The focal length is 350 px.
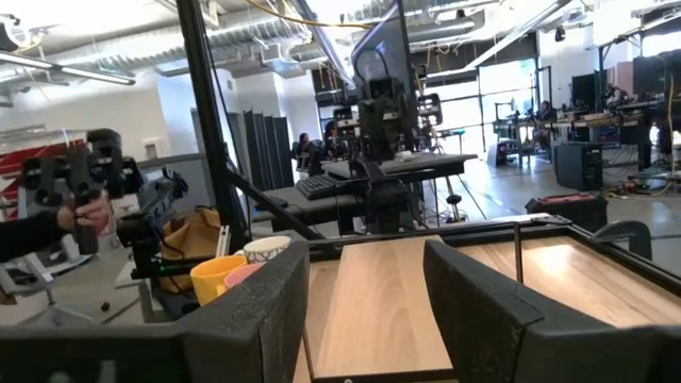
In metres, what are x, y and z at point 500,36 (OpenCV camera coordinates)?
(2.189, -2.092, 4.558)

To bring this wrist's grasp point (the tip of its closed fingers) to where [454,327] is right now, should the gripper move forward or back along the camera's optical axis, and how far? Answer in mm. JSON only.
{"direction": "back", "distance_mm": 25}

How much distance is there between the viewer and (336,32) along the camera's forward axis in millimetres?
4028

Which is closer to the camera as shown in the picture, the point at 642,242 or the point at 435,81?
the point at 642,242

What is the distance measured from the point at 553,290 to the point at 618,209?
3.493 meters

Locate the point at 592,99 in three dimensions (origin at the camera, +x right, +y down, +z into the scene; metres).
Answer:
(3.232, -1.188, 4.311)

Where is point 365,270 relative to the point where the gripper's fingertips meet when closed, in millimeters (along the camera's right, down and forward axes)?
(38, 111, 467)

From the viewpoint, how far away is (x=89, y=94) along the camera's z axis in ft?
12.522

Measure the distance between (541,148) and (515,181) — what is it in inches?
32.20

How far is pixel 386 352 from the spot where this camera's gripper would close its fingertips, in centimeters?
31.7

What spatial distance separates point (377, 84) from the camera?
2.001 ft

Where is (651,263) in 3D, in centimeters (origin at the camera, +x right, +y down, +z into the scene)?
(46.4, 10.3, 50.2)

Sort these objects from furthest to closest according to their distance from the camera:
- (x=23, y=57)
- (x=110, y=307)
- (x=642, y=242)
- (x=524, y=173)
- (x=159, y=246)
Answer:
1. (x=524, y=173)
2. (x=23, y=57)
3. (x=110, y=307)
4. (x=159, y=246)
5. (x=642, y=242)

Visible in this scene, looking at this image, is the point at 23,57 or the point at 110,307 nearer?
the point at 110,307

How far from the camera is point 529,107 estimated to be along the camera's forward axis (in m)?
4.596

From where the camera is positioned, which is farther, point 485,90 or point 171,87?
point 485,90

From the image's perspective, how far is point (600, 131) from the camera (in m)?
3.876

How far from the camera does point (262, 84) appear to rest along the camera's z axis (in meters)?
4.479

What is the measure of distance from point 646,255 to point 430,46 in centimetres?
458.4

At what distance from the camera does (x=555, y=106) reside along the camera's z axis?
4543 millimetres

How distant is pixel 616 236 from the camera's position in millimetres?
605

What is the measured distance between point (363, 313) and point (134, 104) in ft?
13.989

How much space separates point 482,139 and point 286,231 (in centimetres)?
436.8

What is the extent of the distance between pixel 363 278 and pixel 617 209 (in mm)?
3633

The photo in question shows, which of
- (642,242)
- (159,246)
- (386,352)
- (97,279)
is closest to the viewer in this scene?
(386,352)

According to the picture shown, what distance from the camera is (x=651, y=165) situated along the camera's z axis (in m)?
3.632

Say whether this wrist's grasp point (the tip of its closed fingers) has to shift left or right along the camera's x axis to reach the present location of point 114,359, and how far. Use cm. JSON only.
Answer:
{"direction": "left", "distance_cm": 3.3}
